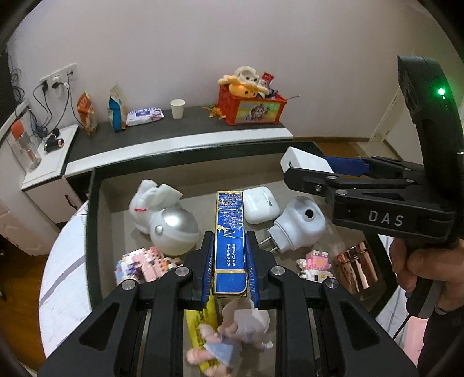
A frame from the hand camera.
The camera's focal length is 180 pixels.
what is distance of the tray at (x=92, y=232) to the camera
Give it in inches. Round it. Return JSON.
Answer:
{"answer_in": 5}
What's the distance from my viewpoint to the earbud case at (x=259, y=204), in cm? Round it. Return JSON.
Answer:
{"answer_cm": 19}
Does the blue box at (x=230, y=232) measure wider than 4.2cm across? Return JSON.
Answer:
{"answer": false}
